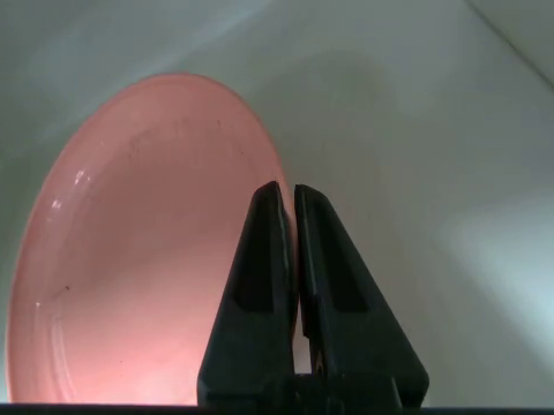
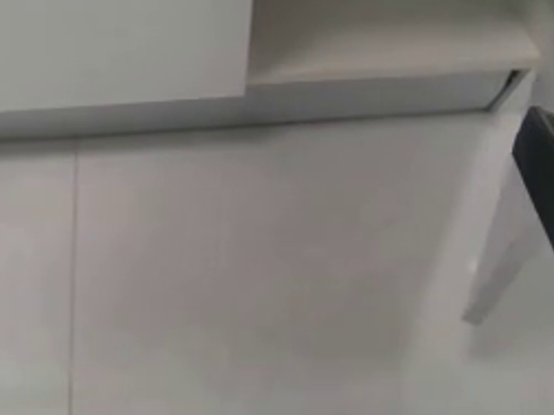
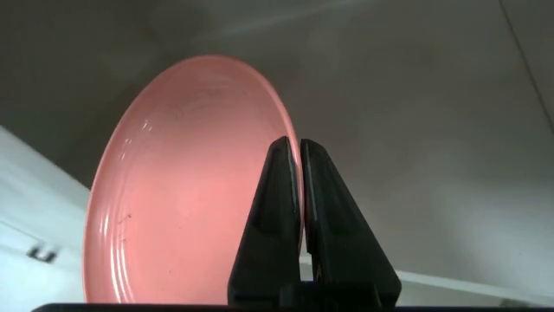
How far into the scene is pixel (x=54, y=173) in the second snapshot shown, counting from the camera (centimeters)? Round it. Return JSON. {"value_cm": 88}
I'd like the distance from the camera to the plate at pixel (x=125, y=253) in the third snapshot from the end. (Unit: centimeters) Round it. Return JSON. {"value_cm": 19}
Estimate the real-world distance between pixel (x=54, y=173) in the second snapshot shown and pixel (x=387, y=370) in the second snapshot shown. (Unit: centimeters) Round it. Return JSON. {"value_cm": 46}
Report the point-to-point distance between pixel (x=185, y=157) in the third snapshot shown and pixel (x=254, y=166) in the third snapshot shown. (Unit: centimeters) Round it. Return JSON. {"value_cm": 6}
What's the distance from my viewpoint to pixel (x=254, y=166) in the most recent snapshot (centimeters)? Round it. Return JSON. {"value_cm": 16}
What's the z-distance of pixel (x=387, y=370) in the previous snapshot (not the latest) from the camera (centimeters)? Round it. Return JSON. {"value_cm": 79}
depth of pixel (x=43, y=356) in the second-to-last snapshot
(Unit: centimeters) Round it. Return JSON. {"value_cm": 75}
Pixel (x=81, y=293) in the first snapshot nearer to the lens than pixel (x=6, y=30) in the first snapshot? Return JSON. {"value": true}
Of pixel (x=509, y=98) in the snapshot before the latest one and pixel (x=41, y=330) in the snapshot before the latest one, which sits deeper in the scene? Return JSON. {"value": "pixel (x=509, y=98) in the snapshot before the latest one"}
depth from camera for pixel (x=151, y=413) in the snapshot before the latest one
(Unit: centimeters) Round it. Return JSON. {"value_cm": 73}
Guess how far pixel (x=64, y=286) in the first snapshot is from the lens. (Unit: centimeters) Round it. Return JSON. {"value_cm": 19}
